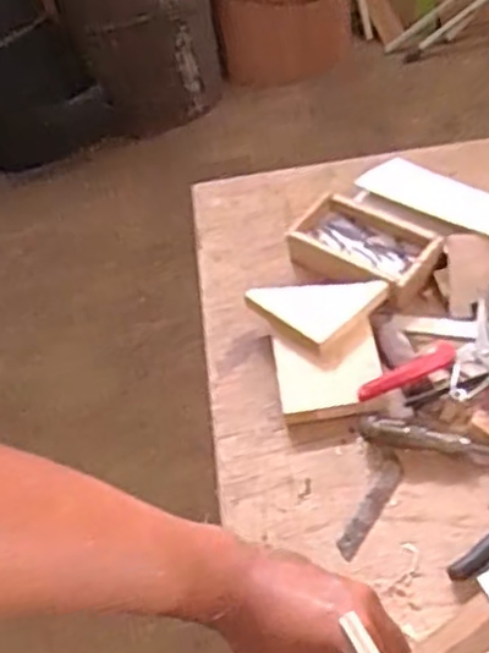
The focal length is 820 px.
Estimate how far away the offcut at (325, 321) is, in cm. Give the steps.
Edges: (244, 301), (389, 292)
Physical size ≈ 13.7 cm
Size in the image = sqrt((389 - 244)^2 + (301 - 292)^2) = 145 px
Distance = focal length * physical size / size in the image = 820 * 13.7 / 145 = 77.5 cm
